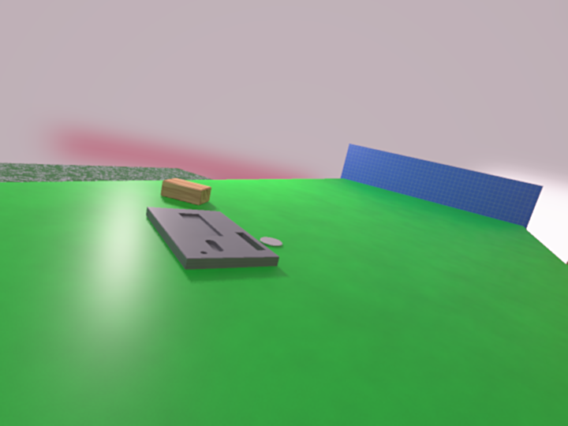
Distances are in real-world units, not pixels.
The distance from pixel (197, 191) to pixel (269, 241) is 14 centimetres.
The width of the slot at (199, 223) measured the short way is 2 centimetres.
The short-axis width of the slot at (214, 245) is 1 centimetre.
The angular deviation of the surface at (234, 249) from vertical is 90 degrees.
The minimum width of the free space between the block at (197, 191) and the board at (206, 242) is 5 centimetres.
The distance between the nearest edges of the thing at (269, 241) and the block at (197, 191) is 12 centimetres.
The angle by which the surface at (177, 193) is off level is 90 degrees.
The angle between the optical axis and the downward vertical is 78 degrees.
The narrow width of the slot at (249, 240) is 1 centimetre.
